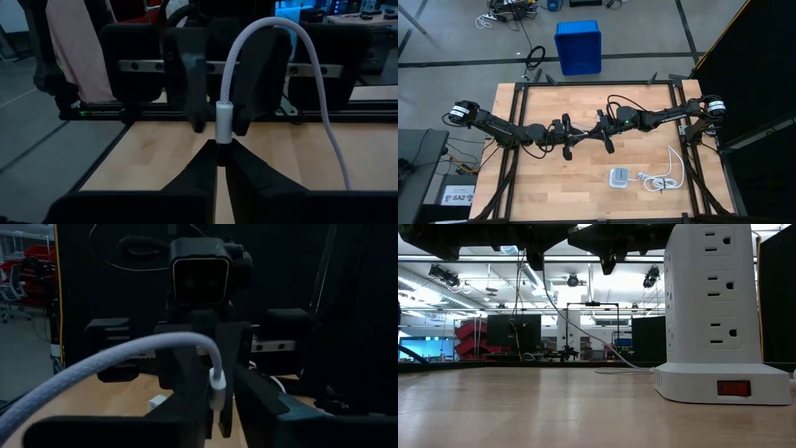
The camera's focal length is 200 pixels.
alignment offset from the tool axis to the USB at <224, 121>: Right: 1 mm / up: 19 mm.
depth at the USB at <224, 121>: 95 mm.
